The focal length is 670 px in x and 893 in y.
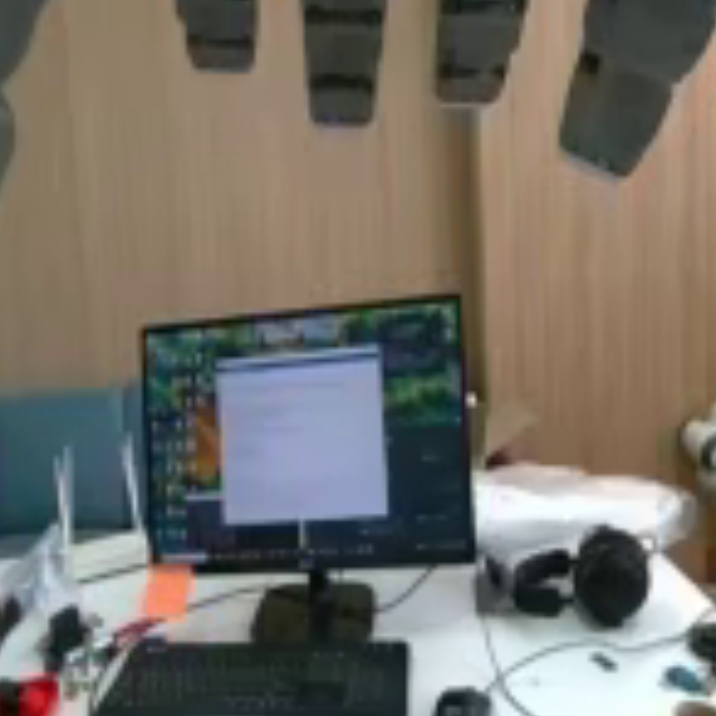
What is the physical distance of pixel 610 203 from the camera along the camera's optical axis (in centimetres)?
261.9

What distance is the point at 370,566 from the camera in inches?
43.04

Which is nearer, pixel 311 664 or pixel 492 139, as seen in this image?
pixel 311 664

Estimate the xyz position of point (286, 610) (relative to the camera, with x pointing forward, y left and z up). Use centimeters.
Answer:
(114.9, 12.3, -32.6)

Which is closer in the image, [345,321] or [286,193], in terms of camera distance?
[345,321]

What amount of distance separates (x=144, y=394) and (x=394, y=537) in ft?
1.509

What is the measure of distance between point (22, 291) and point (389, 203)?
1.504 meters

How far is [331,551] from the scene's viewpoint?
110.1 cm

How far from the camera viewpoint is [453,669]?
0.996 meters

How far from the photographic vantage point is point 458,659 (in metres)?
1.018

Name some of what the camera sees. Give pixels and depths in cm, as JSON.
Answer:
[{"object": "monitor", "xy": [306, 443], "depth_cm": 110.4}]

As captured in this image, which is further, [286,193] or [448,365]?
[286,193]

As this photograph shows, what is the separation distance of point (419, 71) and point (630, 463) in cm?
142.1

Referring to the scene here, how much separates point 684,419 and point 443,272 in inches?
40.39

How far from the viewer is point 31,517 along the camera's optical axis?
8.138ft

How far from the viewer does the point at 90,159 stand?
259.9 cm

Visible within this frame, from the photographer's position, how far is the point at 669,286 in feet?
8.732

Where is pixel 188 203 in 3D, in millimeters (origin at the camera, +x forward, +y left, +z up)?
(2636, 676, 464)
